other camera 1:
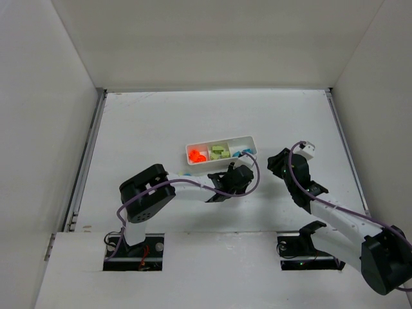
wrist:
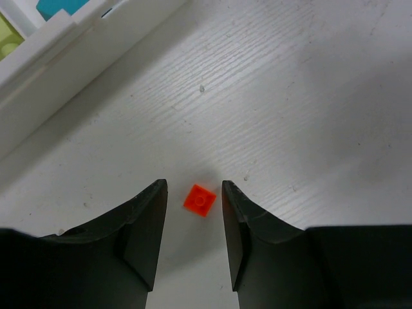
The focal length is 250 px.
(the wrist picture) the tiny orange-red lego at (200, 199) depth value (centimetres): 16
